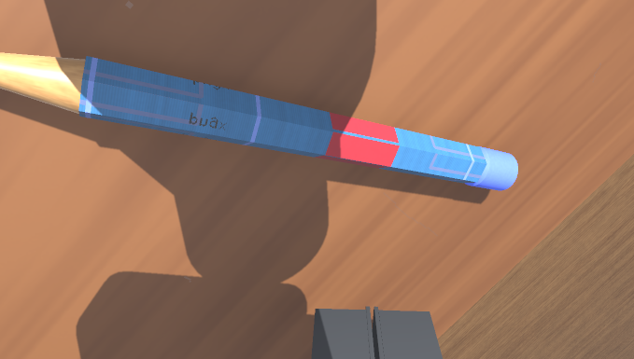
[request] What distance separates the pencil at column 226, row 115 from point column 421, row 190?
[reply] About 6.2 cm
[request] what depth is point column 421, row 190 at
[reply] About 12.1 cm
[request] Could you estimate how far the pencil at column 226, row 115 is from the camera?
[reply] About 8.1 cm
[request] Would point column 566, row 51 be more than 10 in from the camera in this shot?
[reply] No
